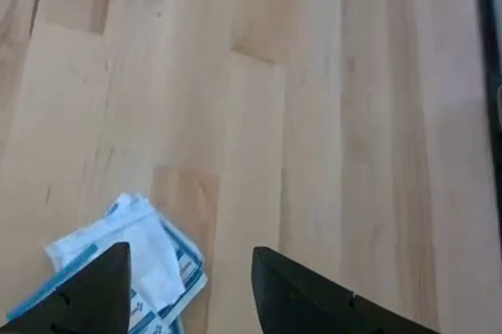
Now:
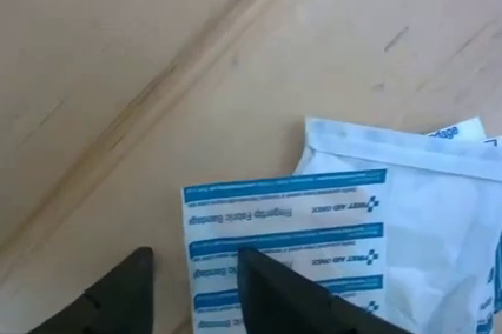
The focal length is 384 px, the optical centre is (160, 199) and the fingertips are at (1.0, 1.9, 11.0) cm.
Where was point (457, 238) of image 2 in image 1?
[150, 248]
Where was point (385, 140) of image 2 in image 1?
[86, 232]
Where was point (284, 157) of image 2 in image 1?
[45, 267]
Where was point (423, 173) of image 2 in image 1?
[114, 233]
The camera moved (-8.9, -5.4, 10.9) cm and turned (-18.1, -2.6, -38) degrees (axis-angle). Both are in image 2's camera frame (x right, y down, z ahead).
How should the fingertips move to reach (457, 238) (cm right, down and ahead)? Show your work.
Match in image 1: (150, 248)
Lens distortion: small
With the camera's turn undone = (150, 248) rotated by (18.1, 2.6, 38) degrees = (177, 123)
Disparity in x = 177 − 457 = -280 px
Pixels from centre = 177 − 160 = 17 px
Depth = (focal length × move right − pixels from centre × move ahead) / disparity = (384 × (-8.9) − 17 × 10.9) / (-280) = (-3417.6 − 185.3) / (-280) = -3602.9 / (-280) = 12.9 cm
Right of the camera = (x − centre x) × depth / focal length = (457 − 160) × 12.9 / 384 = 10.0 cm
Down from the camera = (y − centre y) × depth / focal length = (238 − 199) × 12.9 / 384 = 1.3 cm
From the fingertips = (right, down, depth) − fingertips = (10.0, 1.3, 12.9) − (1.0, 1.9, 11.0) = (9.0, -0.6, 1.9) cm
Between the fingers? no
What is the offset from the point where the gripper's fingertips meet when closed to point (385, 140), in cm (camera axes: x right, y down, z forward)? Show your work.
Match in image 1: (86, 232)
Lens distortion: small
With the camera's turn undone = (86, 232) rotated by (18.1, 2.6, 38) degrees = (135, 69)
Disparity in x = 135 − 385 = -250 px
Pixels from centre = 135 − 160 = -25 px
Depth = (focal length × move right − pixels from centre × move ahead) / disparity = (384 × (-8.9) − (-25) × 10.9) / (-250) = (-3417.6 − (-272.5)) / (-250) = -3145.1 / (-250) = 12.6 cm
Right of the camera = (x − centre x) × depth / focal length = (385 − 160) × 12.6 / 384 = 7.4 cm
Down from the camera = (y − centre y) × depth / focal length = (140 − 199) × 12.6 / 384 = -1.9 cm
From the fingertips = (right, down, depth) − fingertips = (7.4, -1.9, 12.6) − (1.0, 1.9, 11.0) = (6.4, -3.8, 1.6) cm
Between the fingers? no
